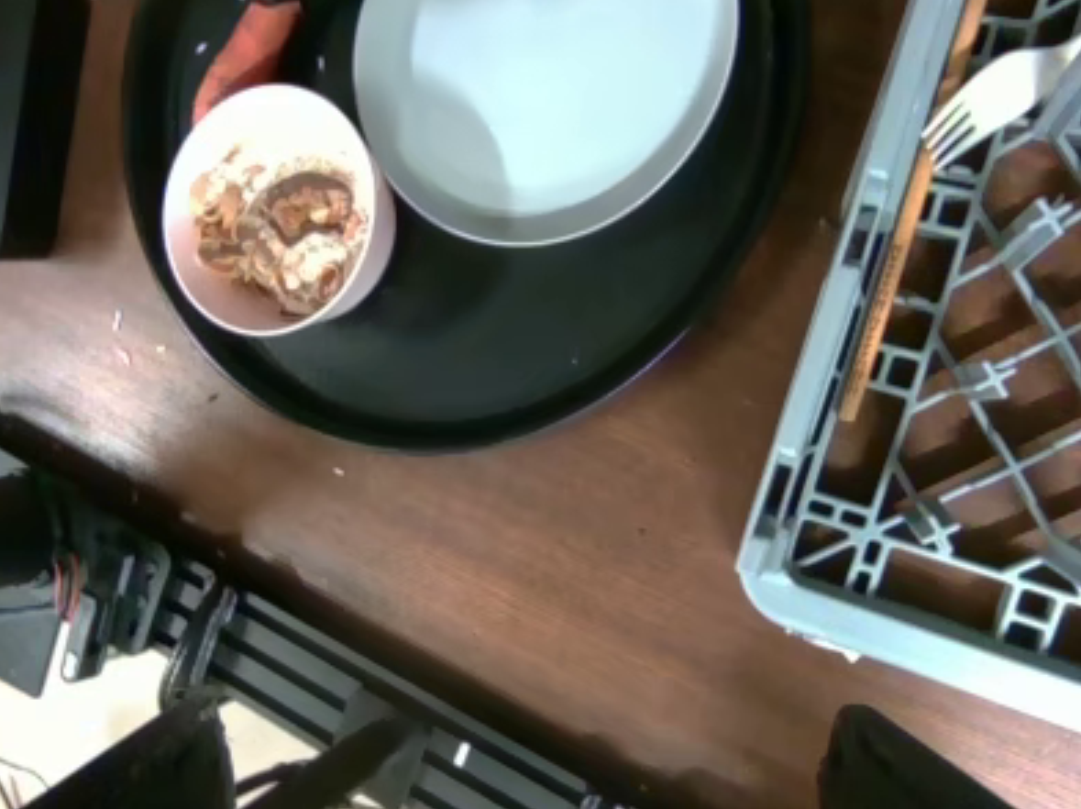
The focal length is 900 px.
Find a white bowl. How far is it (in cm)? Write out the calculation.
Pixel: (279, 122)
Endpoints: (173, 269), (370, 158)
Size in the image = sqrt((370 - 173)**2 + (269 - 158)**2) = 226 px
Actual size ~ 11.6 cm
Depth = focal length * actual size / size in the image = 900 * 11.6 / 226 = 46.2 cm
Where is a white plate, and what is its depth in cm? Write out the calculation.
Pixel: (548, 37)
Endpoints: (356, 86), (724, 86)
Size in the image = 724 - 356 = 368 px
Actual size ~ 18.0 cm
Depth = focal length * actual size / size in the image = 900 * 18.0 / 368 = 44.0 cm
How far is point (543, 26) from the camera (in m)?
0.427
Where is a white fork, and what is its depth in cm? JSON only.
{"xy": [1010, 83], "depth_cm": 33.0}
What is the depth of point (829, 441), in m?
0.380
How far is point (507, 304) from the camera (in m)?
0.436
